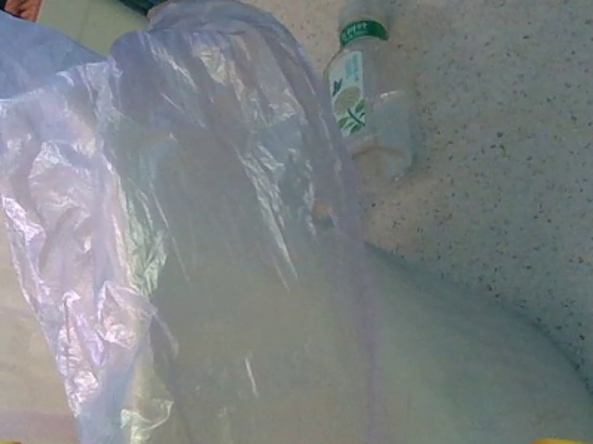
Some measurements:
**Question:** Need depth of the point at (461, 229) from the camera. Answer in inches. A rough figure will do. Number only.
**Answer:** 16

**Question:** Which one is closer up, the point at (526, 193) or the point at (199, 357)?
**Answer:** point at (199, 357)

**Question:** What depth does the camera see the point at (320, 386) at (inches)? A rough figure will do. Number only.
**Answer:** 4

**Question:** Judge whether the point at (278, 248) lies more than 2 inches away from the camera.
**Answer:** yep

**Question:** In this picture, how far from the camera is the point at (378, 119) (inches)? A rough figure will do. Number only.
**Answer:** 16

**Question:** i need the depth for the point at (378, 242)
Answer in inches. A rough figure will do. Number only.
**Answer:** 18

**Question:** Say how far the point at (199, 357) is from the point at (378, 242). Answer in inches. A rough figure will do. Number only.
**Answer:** 14

